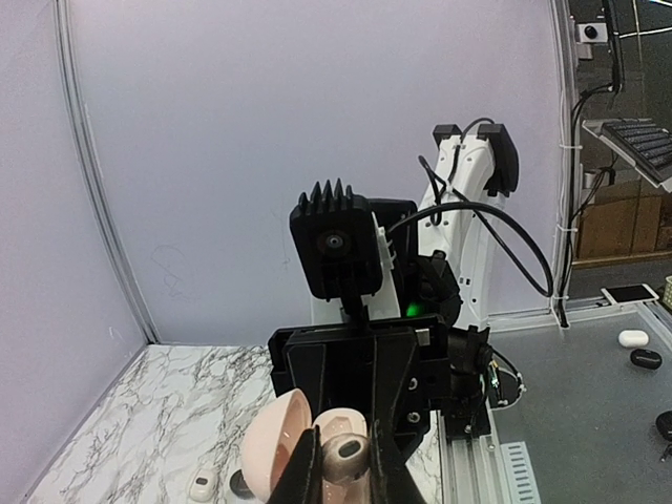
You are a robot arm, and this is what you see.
Prompt: From the camera's point of view, how much farther is the spot at 192,42 than the spot at 442,243? Answer in a sentence.
Response: Along the optical axis, the spot at 192,42 is offset behind the spot at 442,243 by 23.2 centimetres.

Prompt: Camera-to-spot at 568,375 range? Answer in a sentence.
Response: The spot at 568,375 lies at roughly 51.2 centimetres from the camera.

Prompt: Does the spot at 347,122 appear deeper in the image than the spot at 139,215? (Y/N)
Response: N

Prompt: how much further is the spot at 69,247 than the spot at 200,478 from the cam
Answer in a sentence.
Response: Subtracting the depth of the spot at 200,478 from that of the spot at 69,247 gives 21.2 centimetres.

Prompt: Determine the distance from the spot at 442,243 to the spot at 139,215. Answer in a sentence.
Response: The distance separating the spot at 442,243 and the spot at 139,215 is roughly 71.4 centimetres.

Prompt: What's the distance between the spot at 200,478 and the spot at 568,375? Answer in a sentence.
Response: In the real scene, the spot at 200,478 and the spot at 568,375 are separated by 62.4 centimetres, point to point.

Prompt: In the actual world, the spot at 192,42 is how far from the spot at 347,122? Answer in a sentence.
Response: A straight line from the spot at 192,42 to the spot at 347,122 would be 35.7 centimetres long.

